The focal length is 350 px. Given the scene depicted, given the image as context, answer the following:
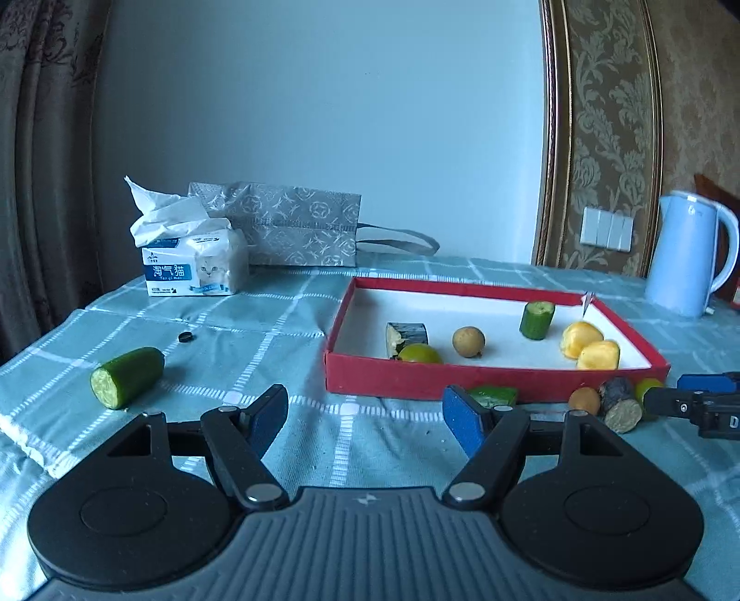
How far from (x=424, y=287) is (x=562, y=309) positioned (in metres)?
0.186

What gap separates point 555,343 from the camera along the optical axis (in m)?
0.334

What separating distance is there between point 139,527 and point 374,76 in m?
0.863

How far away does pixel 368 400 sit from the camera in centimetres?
24.2

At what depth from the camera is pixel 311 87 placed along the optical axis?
693mm

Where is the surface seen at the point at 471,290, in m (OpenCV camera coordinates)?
(0.127, -0.022, 0.404)

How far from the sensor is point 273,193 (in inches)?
19.87

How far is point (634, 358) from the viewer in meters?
0.281

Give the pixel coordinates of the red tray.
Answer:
(463,382)

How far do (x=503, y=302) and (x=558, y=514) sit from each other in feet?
1.251

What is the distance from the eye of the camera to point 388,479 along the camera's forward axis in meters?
0.175

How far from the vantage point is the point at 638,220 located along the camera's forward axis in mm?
687

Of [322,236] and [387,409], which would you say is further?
[322,236]

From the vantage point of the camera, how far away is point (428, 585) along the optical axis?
3.8 centimetres

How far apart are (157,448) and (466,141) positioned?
831mm

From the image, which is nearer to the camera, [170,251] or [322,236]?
[170,251]

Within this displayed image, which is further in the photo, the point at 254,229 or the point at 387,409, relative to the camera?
the point at 254,229

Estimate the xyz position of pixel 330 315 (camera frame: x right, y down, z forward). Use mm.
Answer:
(-39, 7, 376)
